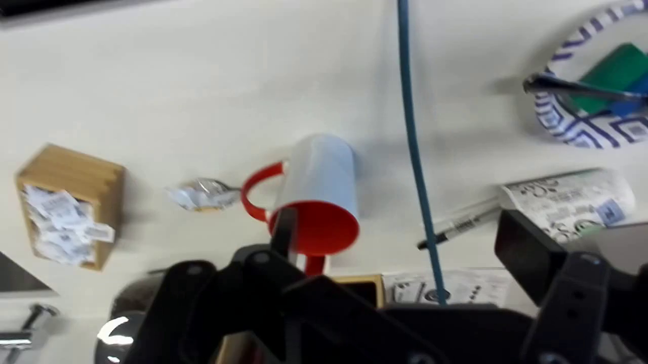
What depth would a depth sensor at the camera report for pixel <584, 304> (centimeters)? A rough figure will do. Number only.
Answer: 9
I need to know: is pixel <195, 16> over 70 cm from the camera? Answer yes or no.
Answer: no
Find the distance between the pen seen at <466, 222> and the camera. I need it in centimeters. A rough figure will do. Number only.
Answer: 50
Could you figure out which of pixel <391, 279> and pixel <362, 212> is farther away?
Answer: pixel <391, 279>
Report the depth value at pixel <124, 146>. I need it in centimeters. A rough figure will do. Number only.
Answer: 45
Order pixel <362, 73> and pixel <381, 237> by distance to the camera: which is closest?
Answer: pixel <362, 73>
